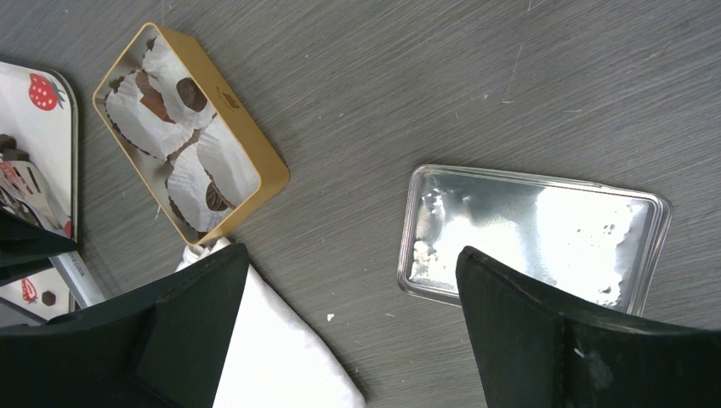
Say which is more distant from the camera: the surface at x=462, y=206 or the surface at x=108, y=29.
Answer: The surface at x=108, y=29
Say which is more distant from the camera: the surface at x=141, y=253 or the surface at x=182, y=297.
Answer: The surface at x=141, y=253
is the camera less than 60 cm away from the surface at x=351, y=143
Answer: Yes
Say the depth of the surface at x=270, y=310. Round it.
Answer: 38 cm
